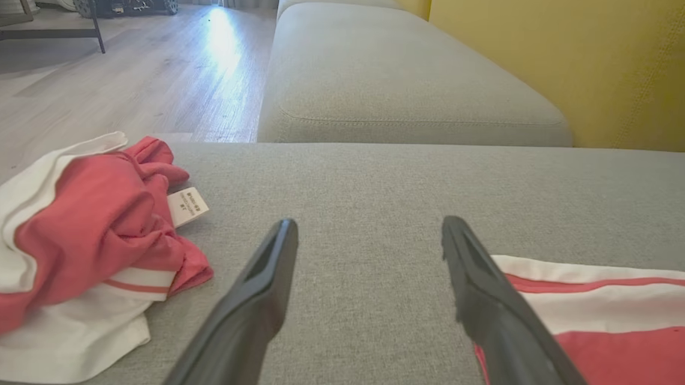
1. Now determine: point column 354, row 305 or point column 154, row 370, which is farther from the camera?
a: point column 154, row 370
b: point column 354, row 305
b
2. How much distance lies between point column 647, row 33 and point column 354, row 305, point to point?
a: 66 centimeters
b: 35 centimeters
a
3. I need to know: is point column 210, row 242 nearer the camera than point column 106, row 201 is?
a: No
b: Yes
a
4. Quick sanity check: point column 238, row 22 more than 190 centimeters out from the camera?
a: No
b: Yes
b
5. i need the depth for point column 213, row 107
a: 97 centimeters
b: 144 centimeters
b
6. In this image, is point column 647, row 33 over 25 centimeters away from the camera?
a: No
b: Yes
b
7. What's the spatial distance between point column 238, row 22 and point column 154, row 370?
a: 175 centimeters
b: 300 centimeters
b
